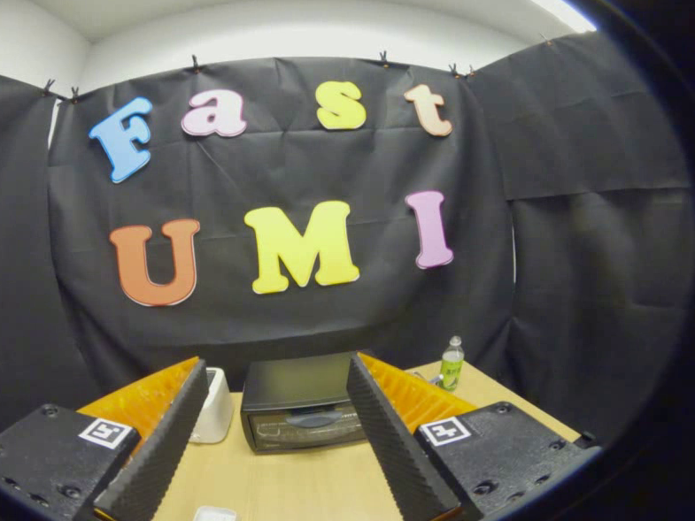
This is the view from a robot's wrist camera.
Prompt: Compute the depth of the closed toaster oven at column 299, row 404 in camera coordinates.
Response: 18.6 inches.

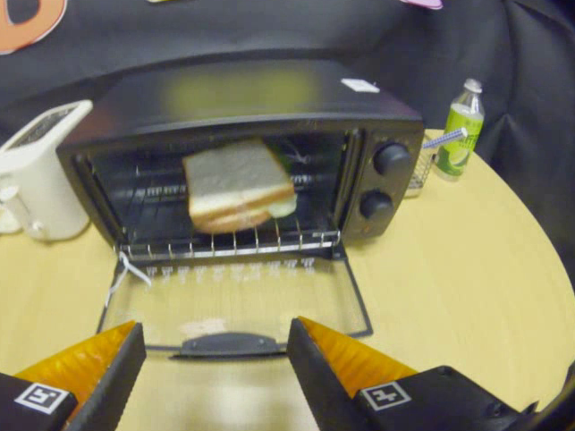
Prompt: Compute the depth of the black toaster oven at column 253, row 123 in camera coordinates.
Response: 8.1 inches.

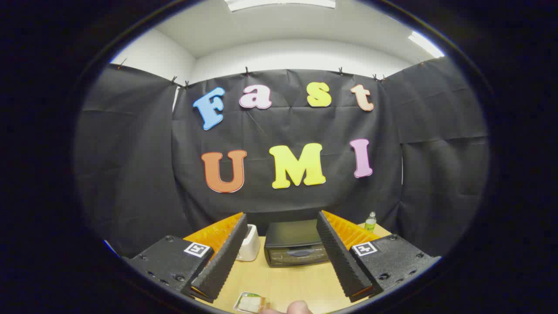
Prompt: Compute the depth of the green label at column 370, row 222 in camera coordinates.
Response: 22.0 inches.

